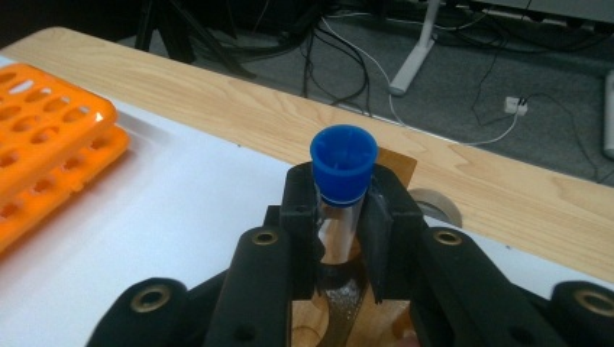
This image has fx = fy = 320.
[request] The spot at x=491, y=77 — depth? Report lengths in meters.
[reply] Approximately 1.332 m.
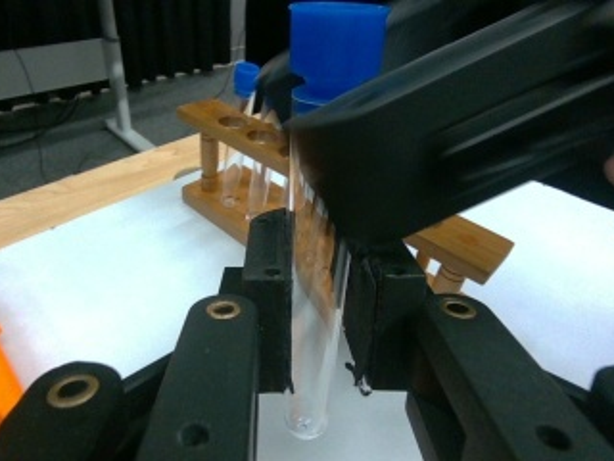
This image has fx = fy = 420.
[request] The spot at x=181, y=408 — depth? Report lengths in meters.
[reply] Approximately 0.050 m.
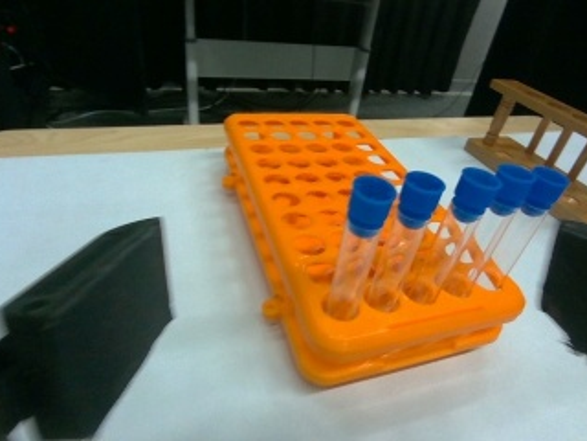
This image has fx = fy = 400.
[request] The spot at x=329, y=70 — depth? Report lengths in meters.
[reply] Approximately 1.816 m.
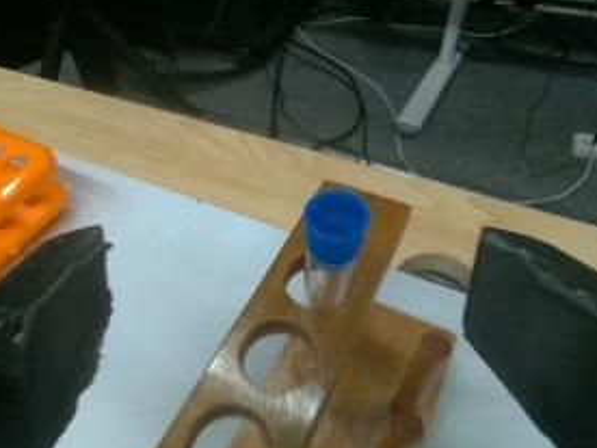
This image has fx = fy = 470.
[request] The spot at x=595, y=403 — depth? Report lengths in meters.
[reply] Approximately 0.068 m.
